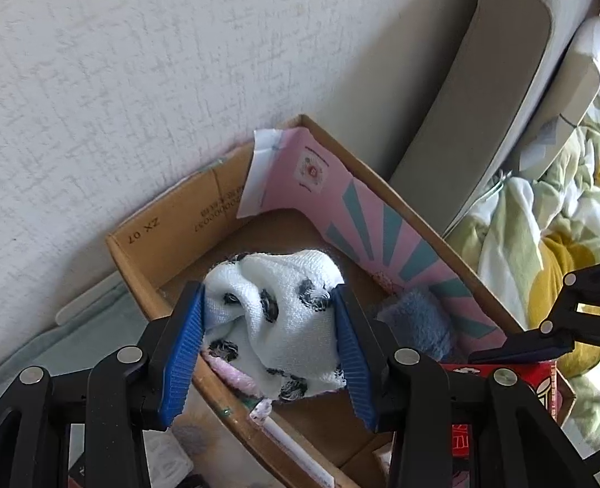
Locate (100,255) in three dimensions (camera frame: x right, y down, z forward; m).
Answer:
(-0.152, 0.011, 0.230)

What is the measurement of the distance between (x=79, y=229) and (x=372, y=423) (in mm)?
214

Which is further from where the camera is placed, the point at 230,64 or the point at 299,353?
the point at 230,64

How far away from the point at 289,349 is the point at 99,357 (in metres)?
0.222

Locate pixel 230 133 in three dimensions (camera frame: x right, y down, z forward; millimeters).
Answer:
(-55, -88, 257)

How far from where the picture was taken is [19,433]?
4.6cm

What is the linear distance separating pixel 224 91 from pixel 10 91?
150 millimetres

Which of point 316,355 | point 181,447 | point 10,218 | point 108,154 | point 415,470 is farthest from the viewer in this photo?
point 181,447

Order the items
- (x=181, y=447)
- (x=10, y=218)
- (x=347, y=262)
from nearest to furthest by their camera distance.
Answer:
1. (x=10, y=218)
2. (x=181, y=447)
3. (x=347, y=262)

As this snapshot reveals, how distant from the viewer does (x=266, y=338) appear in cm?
11.6

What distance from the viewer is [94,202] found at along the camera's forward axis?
0.634 feet

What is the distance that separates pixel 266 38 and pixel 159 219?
0.502 ft

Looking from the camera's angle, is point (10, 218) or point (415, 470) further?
point (10, 218)

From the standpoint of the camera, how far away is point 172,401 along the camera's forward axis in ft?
0.242

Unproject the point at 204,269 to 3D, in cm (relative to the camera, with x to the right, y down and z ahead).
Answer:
(-8.3, 2.3, 29.1)

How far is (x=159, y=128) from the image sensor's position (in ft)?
0.652

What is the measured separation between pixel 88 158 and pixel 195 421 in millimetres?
209

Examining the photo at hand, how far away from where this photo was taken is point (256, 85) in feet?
0.797

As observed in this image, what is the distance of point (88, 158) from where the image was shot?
6.62 inches

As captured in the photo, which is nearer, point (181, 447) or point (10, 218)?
point (10, 218)

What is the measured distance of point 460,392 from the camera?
0.245 feet

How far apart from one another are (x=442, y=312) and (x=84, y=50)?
26.9 centimetres

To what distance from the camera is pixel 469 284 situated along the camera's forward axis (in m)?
0.211
